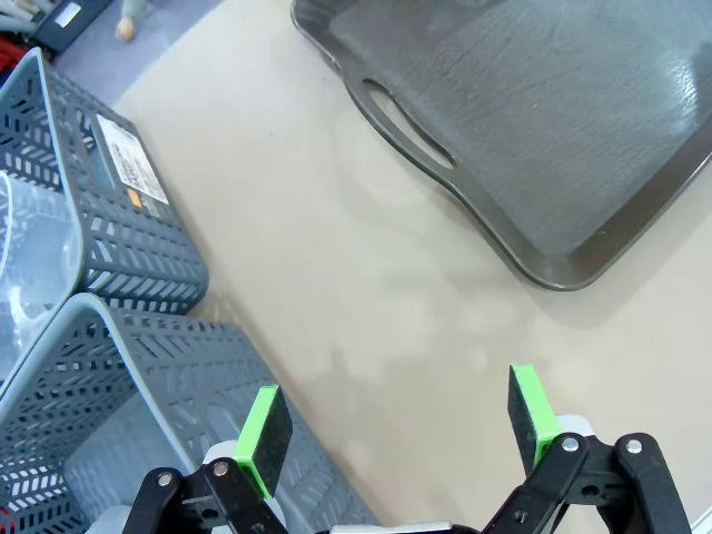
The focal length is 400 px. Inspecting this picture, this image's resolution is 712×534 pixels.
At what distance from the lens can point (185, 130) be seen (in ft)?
0.981

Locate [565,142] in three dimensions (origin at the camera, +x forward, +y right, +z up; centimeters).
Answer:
(22.5, 13.2, 8.3)

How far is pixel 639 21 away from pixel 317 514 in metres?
0.402

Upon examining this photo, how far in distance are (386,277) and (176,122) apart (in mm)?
223

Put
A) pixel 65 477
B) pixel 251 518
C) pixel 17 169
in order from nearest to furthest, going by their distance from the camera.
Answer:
pixel 251 518 < pixel 17 169 < pixel 65 477

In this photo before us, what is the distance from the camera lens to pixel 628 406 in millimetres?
206

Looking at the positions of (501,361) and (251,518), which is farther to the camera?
(501,361)

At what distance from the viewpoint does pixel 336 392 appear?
25.0 cm

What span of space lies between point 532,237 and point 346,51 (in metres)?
0.181

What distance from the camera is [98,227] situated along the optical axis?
17.3 cm

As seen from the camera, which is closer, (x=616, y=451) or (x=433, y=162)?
(x=616, y=451)

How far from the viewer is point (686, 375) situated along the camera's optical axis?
7.73 inches

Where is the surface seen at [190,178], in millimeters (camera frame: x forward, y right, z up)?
(292, -132, 74)

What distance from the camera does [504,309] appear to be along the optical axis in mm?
231

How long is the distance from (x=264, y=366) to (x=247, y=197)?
0.119m

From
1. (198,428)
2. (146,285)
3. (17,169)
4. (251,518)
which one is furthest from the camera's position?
(17,169)

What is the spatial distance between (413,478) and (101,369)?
0.682 ft

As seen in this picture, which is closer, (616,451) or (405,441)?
(616,451)

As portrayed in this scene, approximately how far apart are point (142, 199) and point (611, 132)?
0.316 meters

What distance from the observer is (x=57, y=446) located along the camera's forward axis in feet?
0.848

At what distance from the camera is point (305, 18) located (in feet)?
0.842

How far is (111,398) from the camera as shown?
0.850 ft

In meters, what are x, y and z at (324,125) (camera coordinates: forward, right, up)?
(0.269, -0.024, 0.104)
